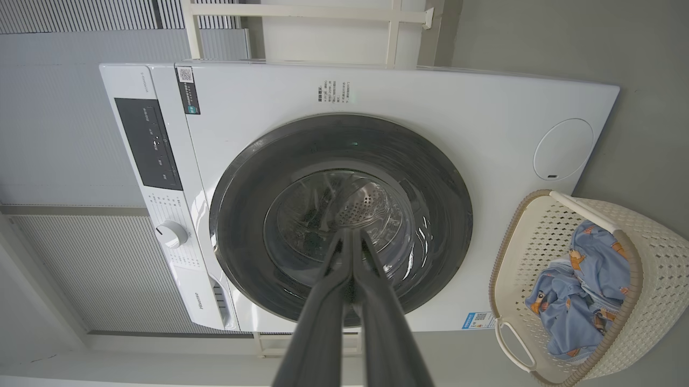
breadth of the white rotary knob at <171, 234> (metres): 0.050
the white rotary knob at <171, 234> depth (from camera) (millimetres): 488
